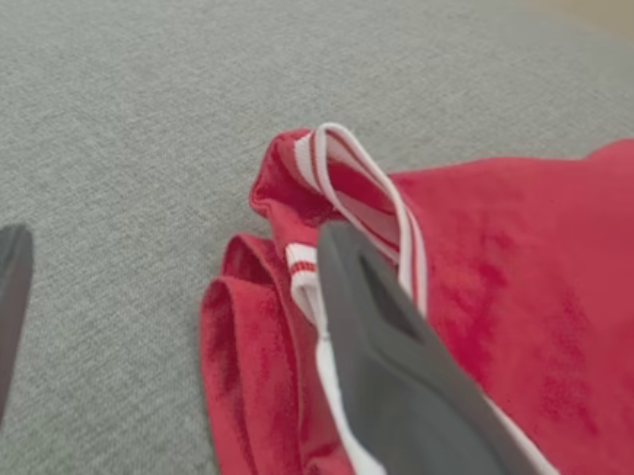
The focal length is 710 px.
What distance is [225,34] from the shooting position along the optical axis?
0.33 metres

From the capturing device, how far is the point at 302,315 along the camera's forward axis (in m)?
0.17

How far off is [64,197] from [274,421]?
0.328ft

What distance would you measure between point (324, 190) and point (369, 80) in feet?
0.47

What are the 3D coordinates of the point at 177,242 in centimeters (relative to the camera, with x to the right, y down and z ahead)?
(-4.1, 0.2, 20.8)

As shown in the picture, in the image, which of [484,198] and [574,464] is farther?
[484,198]

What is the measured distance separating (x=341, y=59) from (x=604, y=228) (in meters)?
0.16

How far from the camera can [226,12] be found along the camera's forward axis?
0.35m

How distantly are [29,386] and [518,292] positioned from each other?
0.12 m

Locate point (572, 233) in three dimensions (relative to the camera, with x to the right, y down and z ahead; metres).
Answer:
(0.064, -0.001, 0.199)

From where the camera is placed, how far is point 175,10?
343 millimetres

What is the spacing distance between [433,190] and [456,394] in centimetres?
12.9

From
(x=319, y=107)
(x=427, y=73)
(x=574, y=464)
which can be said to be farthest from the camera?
(x=427, y=73)

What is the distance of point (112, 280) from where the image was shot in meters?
0.19

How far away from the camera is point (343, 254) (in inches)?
3.96

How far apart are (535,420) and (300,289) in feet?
0.19

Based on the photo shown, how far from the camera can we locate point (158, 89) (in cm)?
27.4

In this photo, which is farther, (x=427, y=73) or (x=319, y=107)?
(x=427, y=73)

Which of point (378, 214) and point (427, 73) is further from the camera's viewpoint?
point (427, 73)

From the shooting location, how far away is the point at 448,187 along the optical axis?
0.674 ft

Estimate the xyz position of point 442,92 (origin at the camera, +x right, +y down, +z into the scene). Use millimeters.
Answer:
(54, -64, 329)

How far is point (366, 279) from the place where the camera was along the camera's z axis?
98 mm

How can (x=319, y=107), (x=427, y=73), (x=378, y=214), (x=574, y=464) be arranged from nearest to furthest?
(x=574, y=464) → (x=378, y=214) → (x=319, y=107) → (x=427, y=73)
